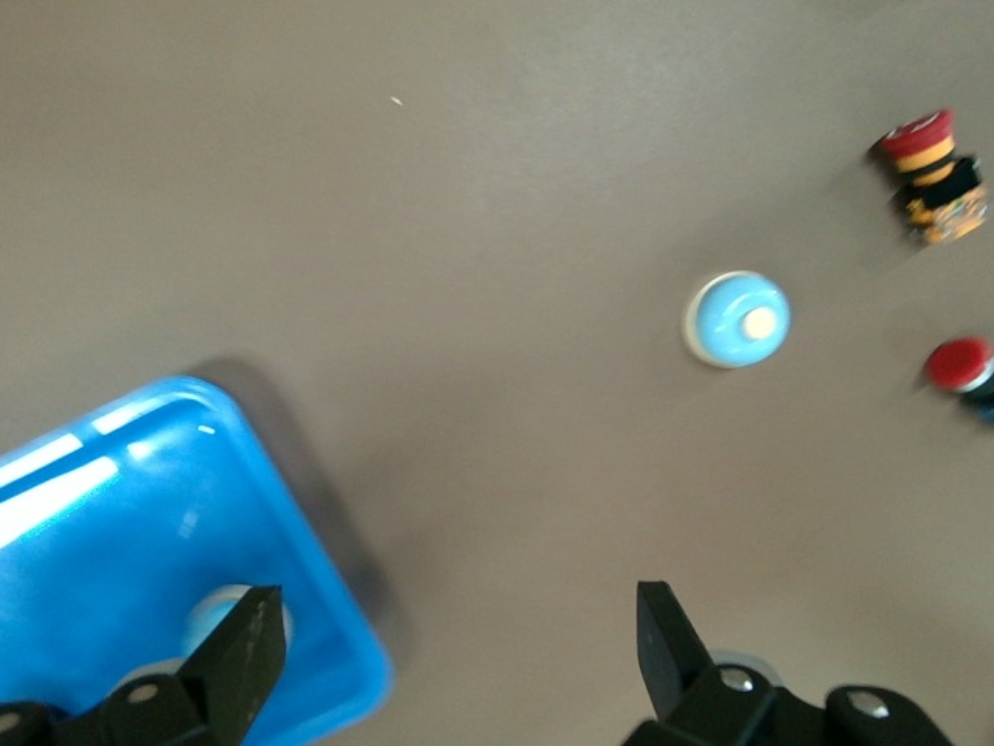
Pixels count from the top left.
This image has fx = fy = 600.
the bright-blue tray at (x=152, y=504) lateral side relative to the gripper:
left
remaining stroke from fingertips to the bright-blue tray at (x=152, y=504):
236 mm
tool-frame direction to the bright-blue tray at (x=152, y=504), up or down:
down
